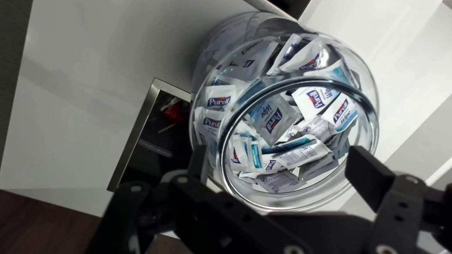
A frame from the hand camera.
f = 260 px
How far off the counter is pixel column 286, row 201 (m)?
Roughly 0.238 m.
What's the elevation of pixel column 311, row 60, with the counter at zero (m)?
Roughly 0.190 m.
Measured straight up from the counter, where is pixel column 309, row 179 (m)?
Roughly 0.192 m.
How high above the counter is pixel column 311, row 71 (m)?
Roughly 0.196 m.
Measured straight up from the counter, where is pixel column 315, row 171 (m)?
Roughly 0.190 m.
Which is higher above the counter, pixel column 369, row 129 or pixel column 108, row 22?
Pixel column 369, row 129.
